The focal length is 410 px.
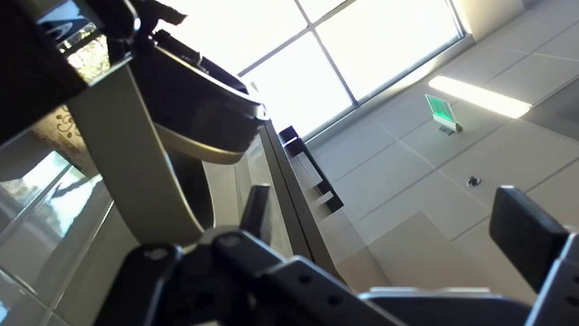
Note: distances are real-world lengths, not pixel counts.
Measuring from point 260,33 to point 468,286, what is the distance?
314.2 centimetres

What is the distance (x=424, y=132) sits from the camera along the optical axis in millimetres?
3170

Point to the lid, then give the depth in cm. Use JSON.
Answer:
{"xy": [206, 104], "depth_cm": 21.5}

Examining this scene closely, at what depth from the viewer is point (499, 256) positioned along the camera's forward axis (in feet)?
6.239

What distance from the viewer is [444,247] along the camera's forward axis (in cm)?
182.9

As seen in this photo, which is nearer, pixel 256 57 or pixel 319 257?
pixel 319 257

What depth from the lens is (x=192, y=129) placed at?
21.5cm

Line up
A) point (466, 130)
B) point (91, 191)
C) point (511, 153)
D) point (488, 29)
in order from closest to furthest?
point (91, 191) < point (511, 153) < point (466, 130) < point (488, 29)

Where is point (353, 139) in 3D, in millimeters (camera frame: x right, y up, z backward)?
(595, 216, -3778)

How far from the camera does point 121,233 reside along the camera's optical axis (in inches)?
32.12

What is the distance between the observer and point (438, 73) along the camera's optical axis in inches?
152.53

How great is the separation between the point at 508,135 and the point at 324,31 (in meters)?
2.122

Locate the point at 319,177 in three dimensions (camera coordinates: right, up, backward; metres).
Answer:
(0.080, -0.038, -1.068)

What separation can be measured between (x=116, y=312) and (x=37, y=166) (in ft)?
2.418

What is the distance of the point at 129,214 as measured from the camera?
213 mm

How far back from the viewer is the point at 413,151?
304.9 centimetres

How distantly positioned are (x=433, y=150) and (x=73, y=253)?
8.639ft

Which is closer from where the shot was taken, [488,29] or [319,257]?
[319,257]
